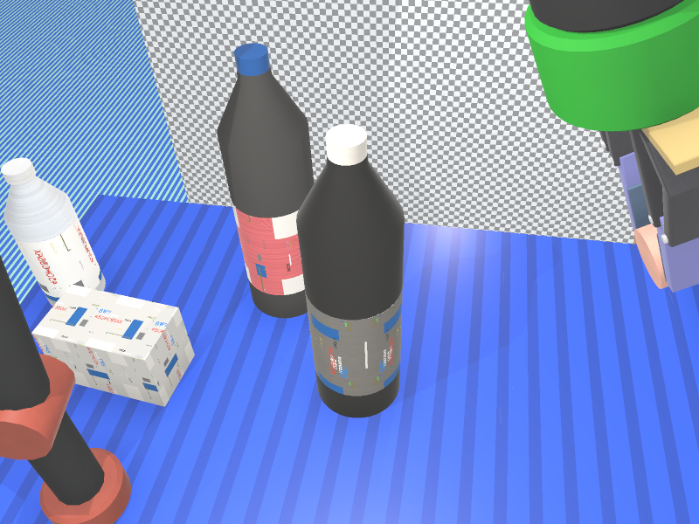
how much farther the box located at <117, 343> is than the bottle located at <353, 278>:
12 cm
how much farther the spot at pixel <148, 265> is than the spot at pixel <61, 359>:
16 cm
depth at the spot at pixel <498, 430>:
64 cm
estimated 3D distance, the bottle located at <353, 278> to the box located at <117, 343>:
27 cm
nearest to cam (the spot at pixel <376, 243>|the spot at pixel <157, 355>):
The spot at pixel <376, 243>
